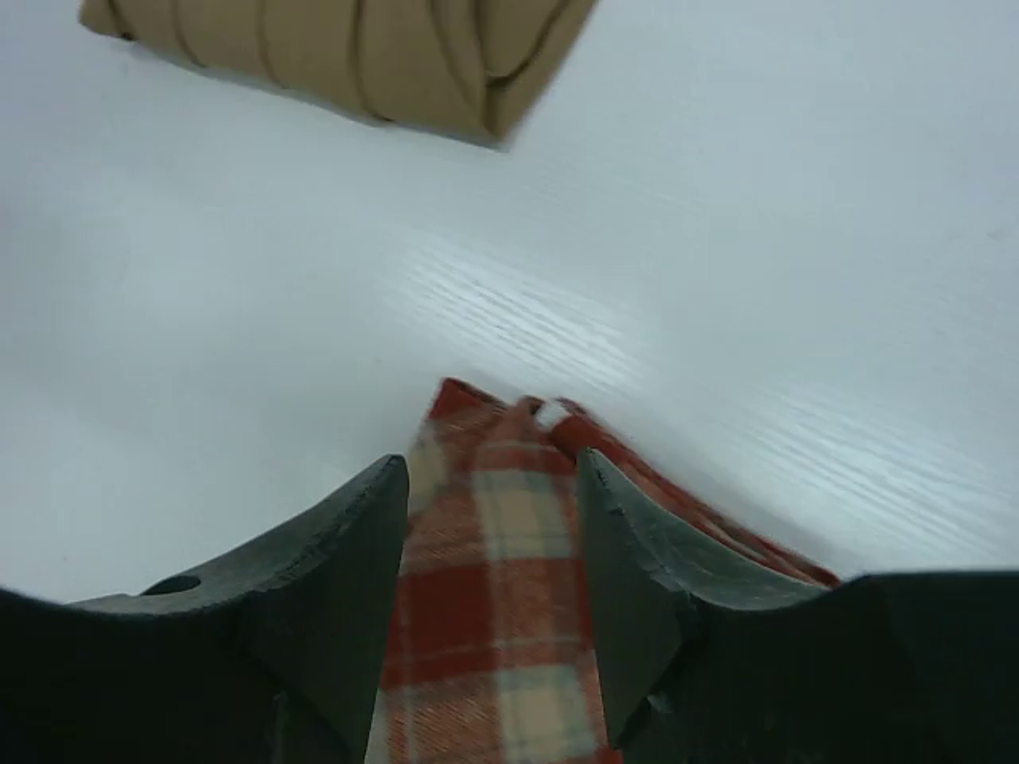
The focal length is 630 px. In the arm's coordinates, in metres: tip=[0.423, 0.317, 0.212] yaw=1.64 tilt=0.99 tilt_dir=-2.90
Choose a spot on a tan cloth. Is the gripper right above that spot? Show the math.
Tan cloth: at (457, 67)
Spot straight below the gripper: (594, 455)
Offset right in the picture ~ -0.059 m
Offset up in the picture ~ 0.200 m
Picture right, in the arm's axes = (cos(yaw), sin(yaw)) = (cos(1.64), sin(1.64)) = (-0.069, 0.998)
Picture up, in the arm's axes = (-sin(yaw), cos(yaw)) = (-0.998, -0.069)
Move = offset right * picture right + offset up * picture up = -0.059 * (-0.069, 0.998) + 0.200 * (-0.998, -0.069) = (-0.196, -0.073) m
Target = tip + move = (0.423, 0.317) + (-0.196, -0.073) = (0.227, 0.244) m
Distance to move = sqrt((-0.196)**2 + (-0.073)**2) = 0.209 m
Lined up (within 0.02 m)? 0.209 >= 0.02, so no
